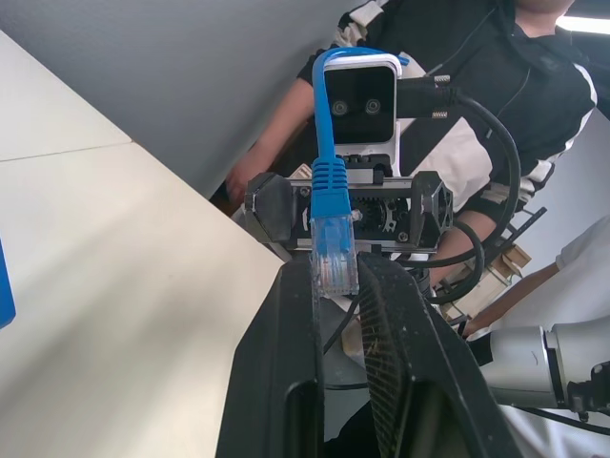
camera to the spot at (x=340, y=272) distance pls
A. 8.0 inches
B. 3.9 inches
B.
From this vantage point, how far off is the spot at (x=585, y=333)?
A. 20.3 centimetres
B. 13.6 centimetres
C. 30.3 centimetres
C.
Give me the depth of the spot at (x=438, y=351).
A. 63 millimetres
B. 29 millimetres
A.
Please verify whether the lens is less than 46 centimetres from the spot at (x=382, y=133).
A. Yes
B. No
A.
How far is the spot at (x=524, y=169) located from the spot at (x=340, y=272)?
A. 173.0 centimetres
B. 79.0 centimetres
B.
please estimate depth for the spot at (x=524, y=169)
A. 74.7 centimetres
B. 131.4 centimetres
A.
